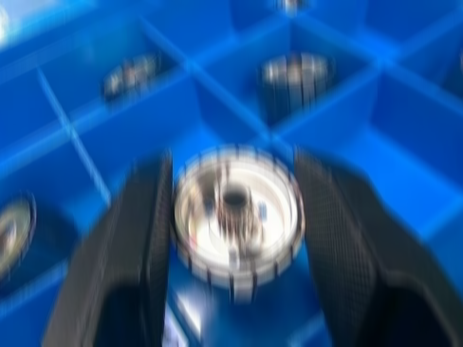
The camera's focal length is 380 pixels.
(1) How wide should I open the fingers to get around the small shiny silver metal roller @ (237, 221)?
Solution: 3.5 cm.
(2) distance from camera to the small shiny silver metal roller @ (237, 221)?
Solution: 9.2 cm.
